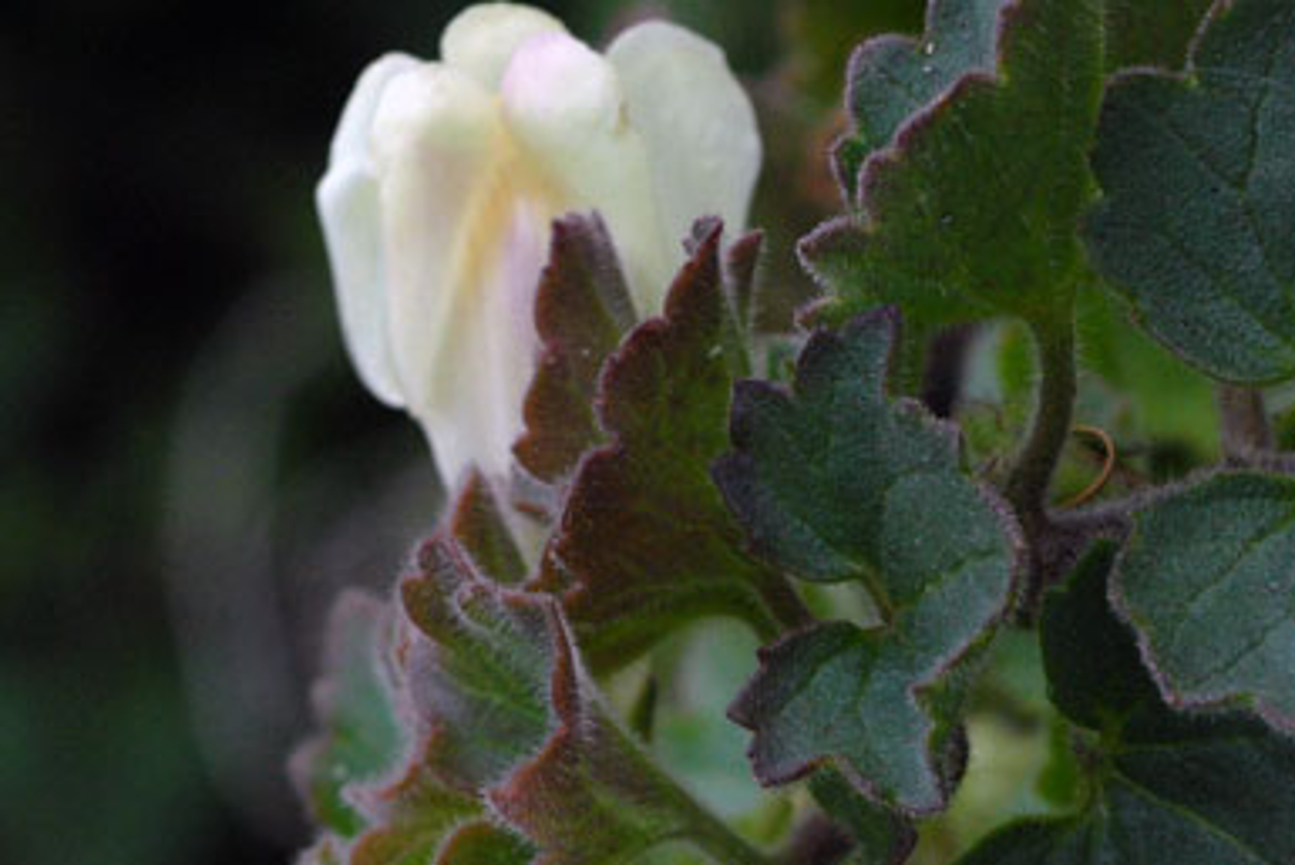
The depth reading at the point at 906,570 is 19 cm.
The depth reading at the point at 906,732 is 18 cm.
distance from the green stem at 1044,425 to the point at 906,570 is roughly 2 cm
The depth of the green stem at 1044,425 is 20 cm.
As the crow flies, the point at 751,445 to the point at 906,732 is 2 cm.
